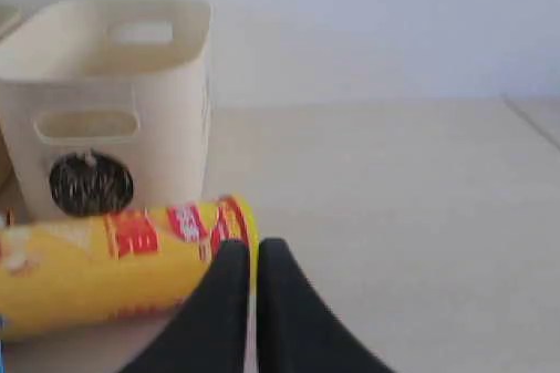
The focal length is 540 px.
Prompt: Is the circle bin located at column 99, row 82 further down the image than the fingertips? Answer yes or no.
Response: no

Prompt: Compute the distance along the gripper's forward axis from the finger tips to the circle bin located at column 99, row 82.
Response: approximately 29cm

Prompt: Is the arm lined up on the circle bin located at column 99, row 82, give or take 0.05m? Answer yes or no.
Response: no

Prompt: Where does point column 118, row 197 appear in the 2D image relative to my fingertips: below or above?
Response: above

